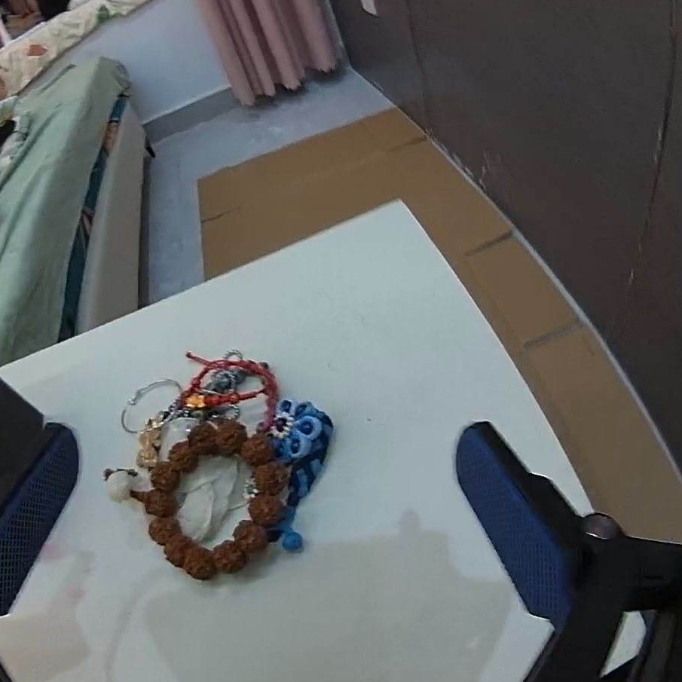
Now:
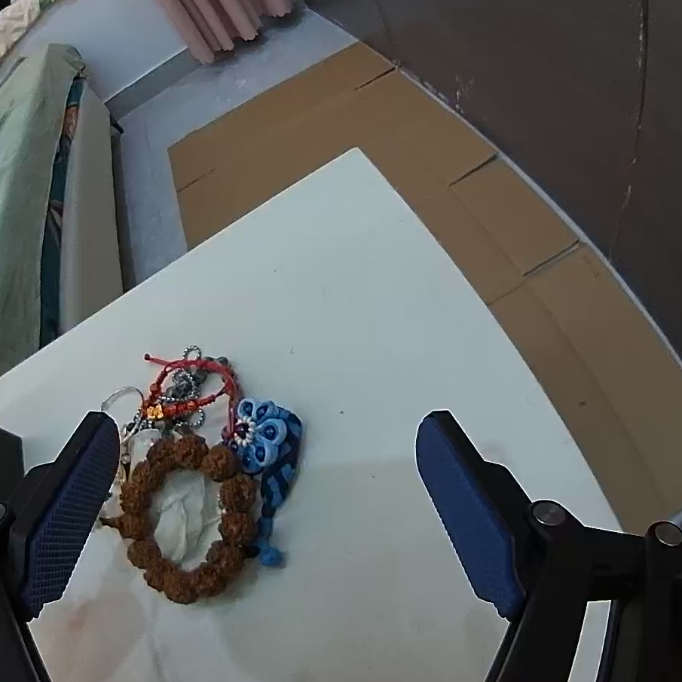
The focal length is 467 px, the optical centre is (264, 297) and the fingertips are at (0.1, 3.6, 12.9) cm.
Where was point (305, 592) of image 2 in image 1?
[321, 577]
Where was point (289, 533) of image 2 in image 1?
[310, 522]
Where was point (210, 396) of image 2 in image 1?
[250, 393]
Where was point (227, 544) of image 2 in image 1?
[256, 523]
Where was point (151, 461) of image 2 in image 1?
[192, 441]
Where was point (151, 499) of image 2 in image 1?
[181, 479]
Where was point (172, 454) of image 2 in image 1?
[214, 436]
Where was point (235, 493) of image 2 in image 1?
[269, 477]
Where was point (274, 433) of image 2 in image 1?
[310, 428]
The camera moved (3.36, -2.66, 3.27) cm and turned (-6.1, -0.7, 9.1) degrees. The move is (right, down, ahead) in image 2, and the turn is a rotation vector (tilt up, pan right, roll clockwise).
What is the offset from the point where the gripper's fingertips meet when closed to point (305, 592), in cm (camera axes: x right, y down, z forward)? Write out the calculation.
Match in image 1: (321, 577)
Lens distortion: too large to triangulate
Depth by eye ≈ 19.3 cm
Right of the camera ≈ 2.0 cm
Down from the camera ≈ 14.4 cm
From the fingertips = (right, down, depth) - fingertips = (2.0, 14.4, 19.3) - (0.1, 3.6, 12.9) = (1.9, 10.8, 6.4) cm
Between the fingers? no
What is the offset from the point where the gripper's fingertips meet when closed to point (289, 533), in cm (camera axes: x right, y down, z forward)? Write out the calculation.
Match in image 1: (310, 522)
Lens distortion: noticeable, but triangulation still works here
With the camera's turn undone = (310, 522) rotated by (6.1, 0.7, -9.1) degrees = (343, 454)
Parallax in y = 454 - 533 = -79 px
Pixels from centre = 454 - 297 = 157 px
Depth = (focal length × move down - pixels from centre × move ahead) / parallax = (467 × (-2.66) - 157 × 3.27) / (-79) = (-1242.22 - 513.39) / (-79) = -1755.61 / (-79) = 22.2 cm
Right of the camera ≈ 1.3 cm
Down from the camera ≈ 12.4 cm
From the fingertips = (right, down, depth) - fingertips = (1.3, 12.4, 22.2) - (0.1, 3.6, 12.9) = (1.2, 8.8, 9.3) cm
Between the fingers? no
